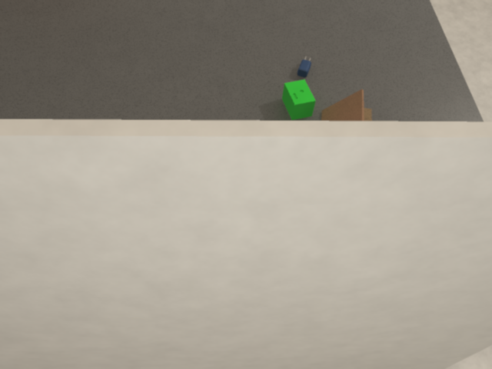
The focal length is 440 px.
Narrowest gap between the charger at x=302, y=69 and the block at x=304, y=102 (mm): 67
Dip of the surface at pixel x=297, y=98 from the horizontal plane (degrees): 3
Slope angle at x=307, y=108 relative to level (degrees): 90
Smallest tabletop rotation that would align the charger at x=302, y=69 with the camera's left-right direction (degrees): 71
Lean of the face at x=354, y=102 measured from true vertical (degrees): 42
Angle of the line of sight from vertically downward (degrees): 34
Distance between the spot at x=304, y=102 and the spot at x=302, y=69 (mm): 156
